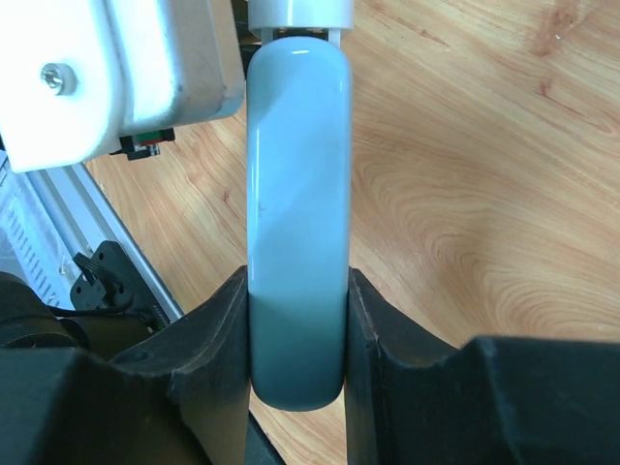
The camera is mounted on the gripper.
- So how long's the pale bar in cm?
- 10.1cm
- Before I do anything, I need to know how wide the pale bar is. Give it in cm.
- 2.8cm
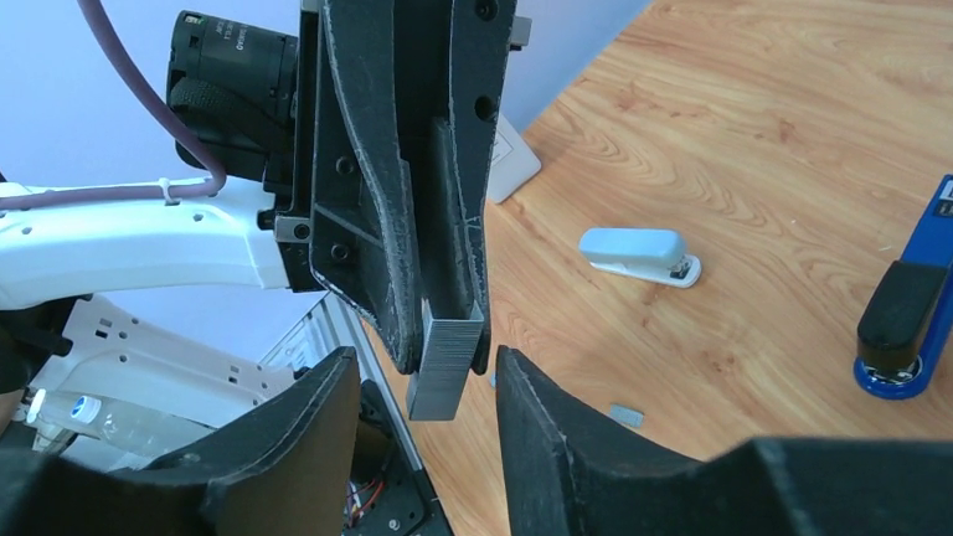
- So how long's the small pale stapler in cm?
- 10.4cm
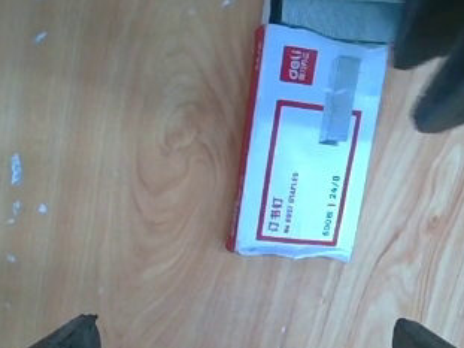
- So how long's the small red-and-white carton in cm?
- 6.6cm
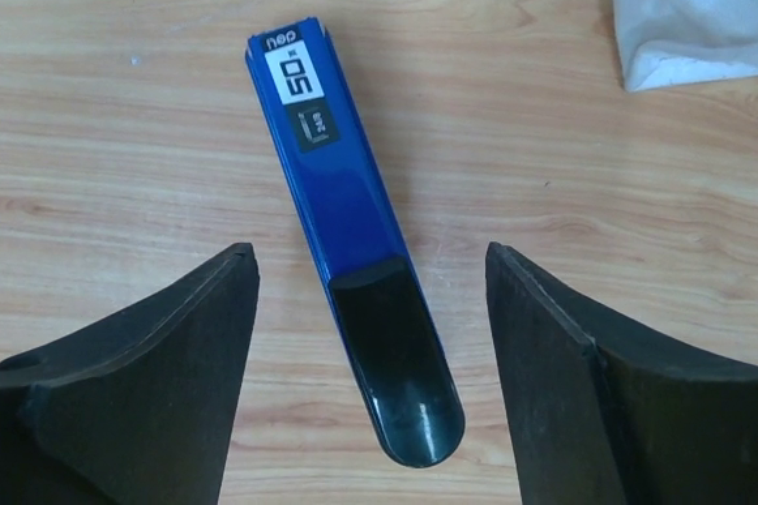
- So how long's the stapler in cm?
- 14.2cm
